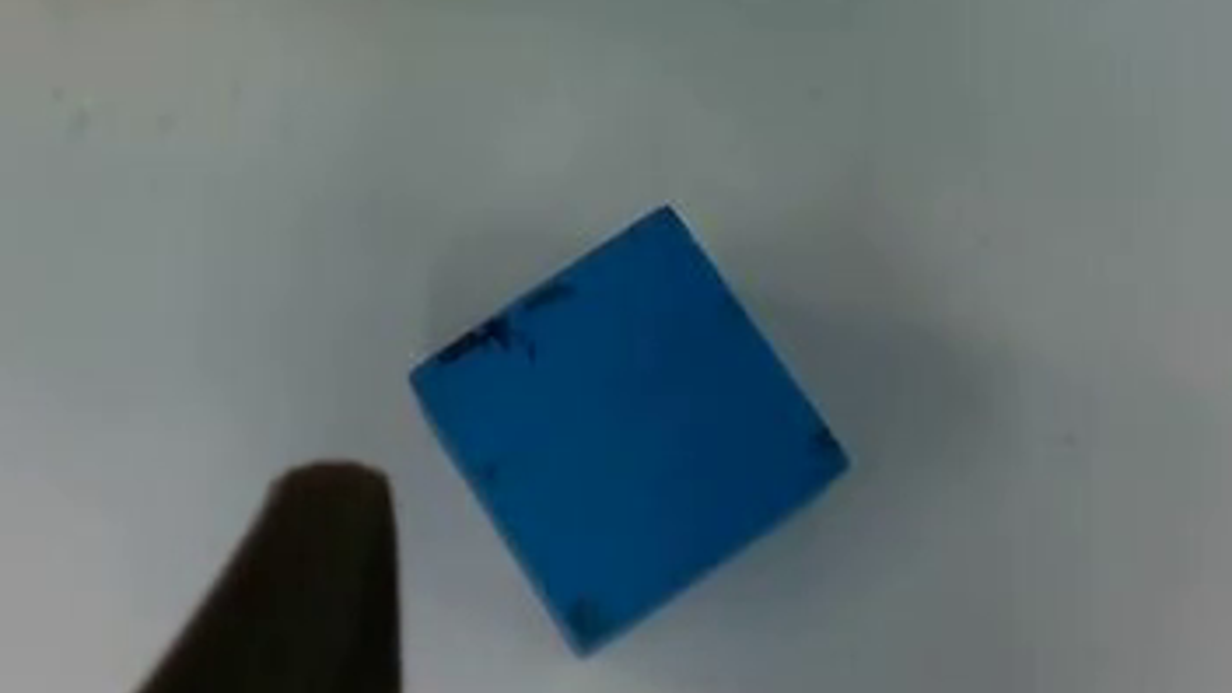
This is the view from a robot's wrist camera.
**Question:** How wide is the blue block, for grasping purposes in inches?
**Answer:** It measures about 1.9 inches.

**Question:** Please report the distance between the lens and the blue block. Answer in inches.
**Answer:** Close to 12.8 inches.

